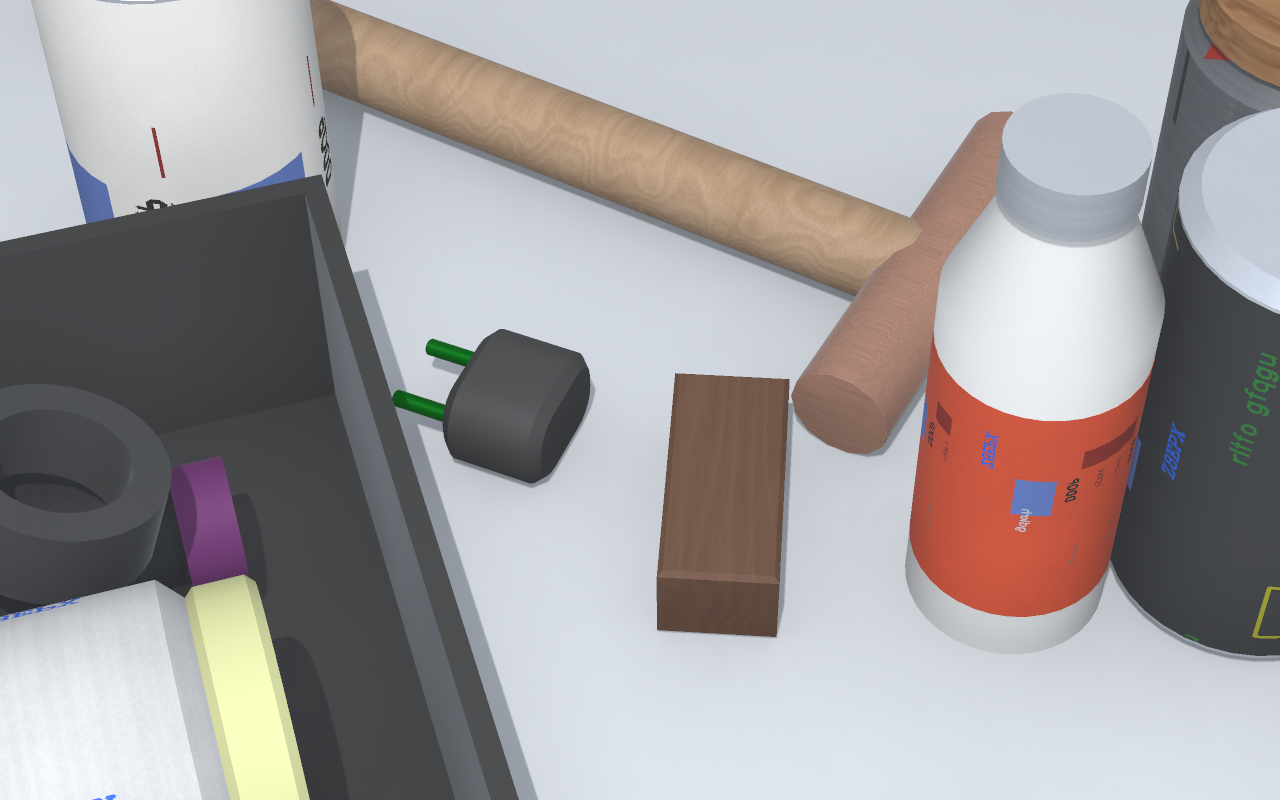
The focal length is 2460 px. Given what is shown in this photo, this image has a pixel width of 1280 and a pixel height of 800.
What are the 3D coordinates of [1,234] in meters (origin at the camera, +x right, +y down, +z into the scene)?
(-0.176, -0.046, 0.679)

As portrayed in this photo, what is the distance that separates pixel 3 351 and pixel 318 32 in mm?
155

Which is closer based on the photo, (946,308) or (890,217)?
(946,308)

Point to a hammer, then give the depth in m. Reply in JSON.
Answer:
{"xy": [700, 202], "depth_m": 0.658}

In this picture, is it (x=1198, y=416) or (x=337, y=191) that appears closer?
(x=1198, y=416)

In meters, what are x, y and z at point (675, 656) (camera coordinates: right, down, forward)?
(0.008, 0.061, 0.584)

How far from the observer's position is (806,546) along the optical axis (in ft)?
1.987

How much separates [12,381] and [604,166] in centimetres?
16.9

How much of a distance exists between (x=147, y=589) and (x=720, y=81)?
0.282m

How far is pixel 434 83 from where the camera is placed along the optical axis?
68.5 centimetres

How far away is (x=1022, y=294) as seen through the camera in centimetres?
50.4

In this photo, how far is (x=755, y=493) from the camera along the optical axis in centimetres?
58.7

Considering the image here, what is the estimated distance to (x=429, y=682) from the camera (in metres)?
0.551

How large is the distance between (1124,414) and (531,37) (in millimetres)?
270

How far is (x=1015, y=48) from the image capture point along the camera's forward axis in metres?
0.727

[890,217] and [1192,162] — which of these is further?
[890,217]

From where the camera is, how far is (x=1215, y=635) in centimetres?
57.5

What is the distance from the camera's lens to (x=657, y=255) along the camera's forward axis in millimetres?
672

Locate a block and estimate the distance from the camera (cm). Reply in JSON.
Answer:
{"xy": [723, 506], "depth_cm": 58.4}
